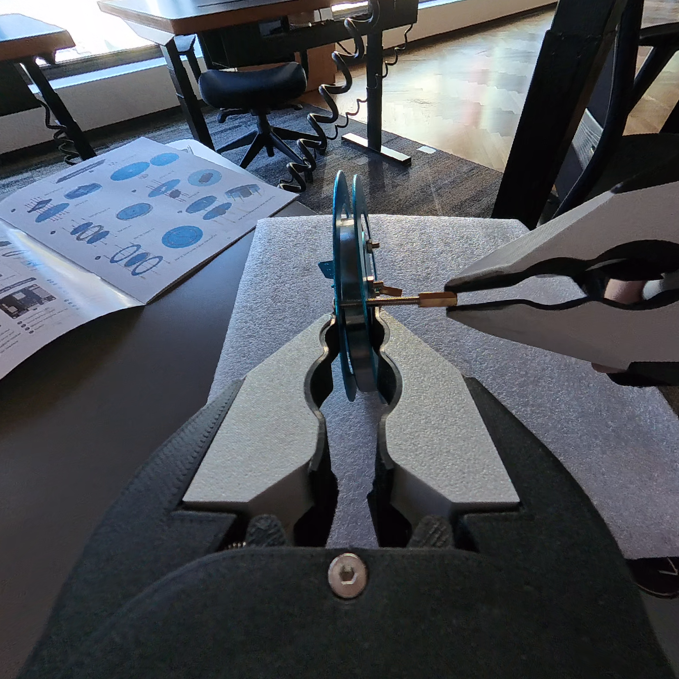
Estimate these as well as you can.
Question: distance camera the brass standoff @ (433, 300)
Give it in m. Number only.
Answer: 0.132

Question: Given the blue disc assembly @ (350, 266) and the point at (340, 133), return the one farther from the camera.
Answer: point at (340, 133)

Question: The foam sheet @ (572, 419) is how far from the camera? Give it in m. Number only.
Answer: 0.186

Question: Please estimate how far the point at (417, 210) lies from the foam sheet @ (572, 419). Give it in m. Number only.
Answer: 1.640

Question: Next, the distance between the brass standoff @ (433, 300) and the point at (452, 486). Give it in m. Number only.
Answer: 0.082

